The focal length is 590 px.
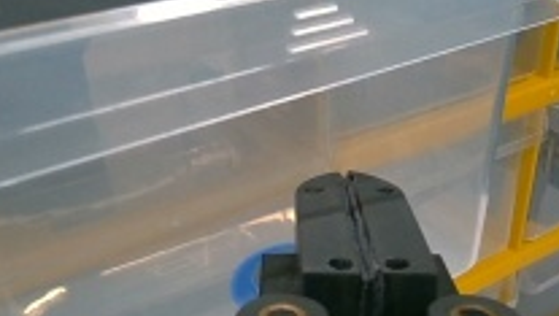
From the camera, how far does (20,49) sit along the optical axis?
0.066 metres

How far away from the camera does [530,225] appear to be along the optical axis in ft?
0.986

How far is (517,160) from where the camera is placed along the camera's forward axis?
27.5 centimetres

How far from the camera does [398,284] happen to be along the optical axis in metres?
0.082

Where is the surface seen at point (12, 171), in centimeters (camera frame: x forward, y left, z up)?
(7.0, 3.2, -0.2)

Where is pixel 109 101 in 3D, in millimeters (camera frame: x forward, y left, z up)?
(73, 21, 7)

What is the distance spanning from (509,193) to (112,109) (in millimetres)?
252

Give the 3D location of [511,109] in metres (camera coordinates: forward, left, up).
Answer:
(0.251, -0.099, 0.021)

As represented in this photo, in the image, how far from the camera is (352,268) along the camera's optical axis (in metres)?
0.083

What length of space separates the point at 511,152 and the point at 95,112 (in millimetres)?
219

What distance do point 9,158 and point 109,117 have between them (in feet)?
0.041

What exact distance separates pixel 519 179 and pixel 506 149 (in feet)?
0.125

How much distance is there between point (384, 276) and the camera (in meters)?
0.081

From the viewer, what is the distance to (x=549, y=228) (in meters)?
0.314

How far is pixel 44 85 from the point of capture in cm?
6.9

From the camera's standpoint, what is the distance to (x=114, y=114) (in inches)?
2.93
